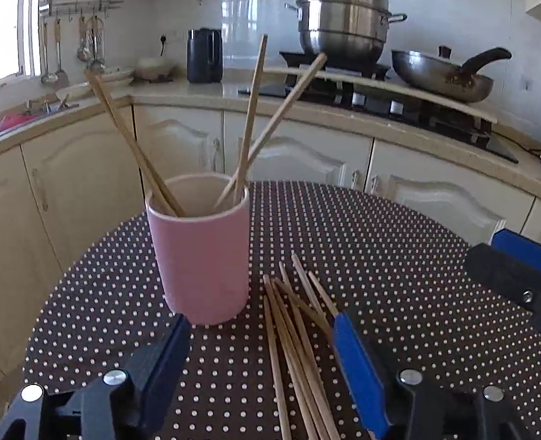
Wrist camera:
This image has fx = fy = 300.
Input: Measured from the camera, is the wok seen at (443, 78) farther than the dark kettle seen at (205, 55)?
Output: no
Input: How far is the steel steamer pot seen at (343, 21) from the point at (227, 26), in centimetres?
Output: ~78.1 centimetres
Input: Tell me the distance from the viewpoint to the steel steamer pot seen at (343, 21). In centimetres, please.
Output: ~69.4 centimetres
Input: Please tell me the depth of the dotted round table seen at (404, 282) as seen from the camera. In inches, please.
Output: ~12.2 inches
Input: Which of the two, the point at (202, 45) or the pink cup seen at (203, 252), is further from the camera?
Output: the point at (202, 45)
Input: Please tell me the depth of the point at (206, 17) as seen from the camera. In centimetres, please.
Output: ~125.1 centimetres
